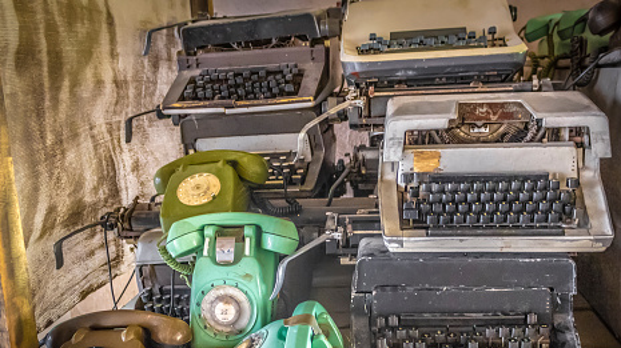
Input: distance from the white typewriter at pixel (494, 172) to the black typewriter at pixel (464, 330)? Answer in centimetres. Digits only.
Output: 25.6
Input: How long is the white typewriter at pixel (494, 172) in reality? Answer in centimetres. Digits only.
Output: 34.7
